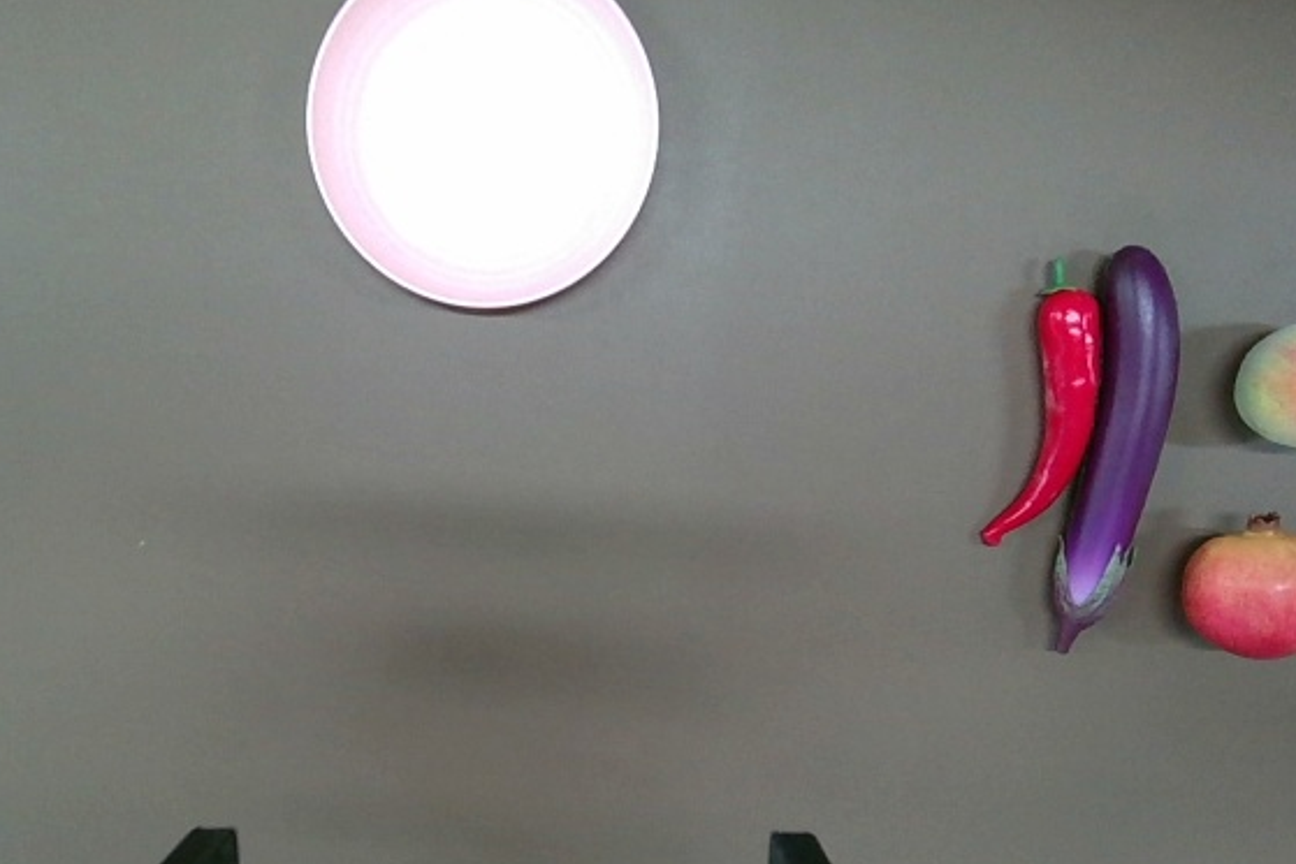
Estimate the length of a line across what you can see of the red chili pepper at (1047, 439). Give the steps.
Actual size ≈ 14.1 cm
Edges: (1026, 523), (1085, 292)
Apparent size = √((1085 − 1026)² + (523 − 292)²) = 238 px
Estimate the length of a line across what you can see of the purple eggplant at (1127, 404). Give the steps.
Actual size ≈ 22.3 cm
Edges: (1091, 624), (1152, 253)
Apparent size = √((1152 − 1091)² + (624 − 253)²) = 376 px
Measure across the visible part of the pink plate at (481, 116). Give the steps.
Actual size ≈ 19.7 cm
Edges: (307, 126), (657, 126)
Apparent size = 657 − 307 = 350 px
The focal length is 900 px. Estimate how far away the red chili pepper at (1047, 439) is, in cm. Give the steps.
Depth = focal length × actual size ÷ apparent size = 900 × 14.1 ÷ 238 = 53.3 cm
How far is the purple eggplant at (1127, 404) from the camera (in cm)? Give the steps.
Depth = focal length × actual size ÷ apparent size = 900 × 22.3 ÷ 376 = 53.4 cm
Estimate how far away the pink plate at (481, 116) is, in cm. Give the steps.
Depth = focal length × actual size ÷ apparent size = 900 × 19.7 ÷ 350 = 50.7 cm
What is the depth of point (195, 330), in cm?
54.8
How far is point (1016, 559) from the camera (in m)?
0.574
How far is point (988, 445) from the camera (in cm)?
56.0
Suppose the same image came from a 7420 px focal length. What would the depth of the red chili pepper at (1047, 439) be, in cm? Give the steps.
Depth = focal length × actual size ÷ apparent size = 7420 × 14.1 ÷ 238 = 439.6 cm
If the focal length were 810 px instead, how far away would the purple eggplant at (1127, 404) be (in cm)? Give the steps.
Depth = focal length × actual size ÷ apparent size = 810 × 22.3 ÷ 376 = 48.0 cm
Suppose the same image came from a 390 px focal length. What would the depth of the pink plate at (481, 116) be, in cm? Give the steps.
Depth = focal length × actual size ÷ apparent size = 390 × 19.7 ÷ 350 = 22.0 cm
